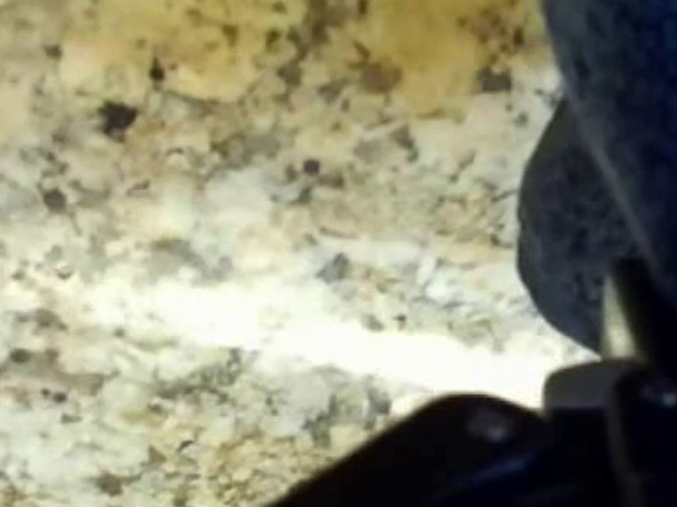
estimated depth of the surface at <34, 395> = 345 millimetres
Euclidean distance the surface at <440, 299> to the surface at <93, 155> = 95 millimetres
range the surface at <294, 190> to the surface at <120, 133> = 43 millimetres
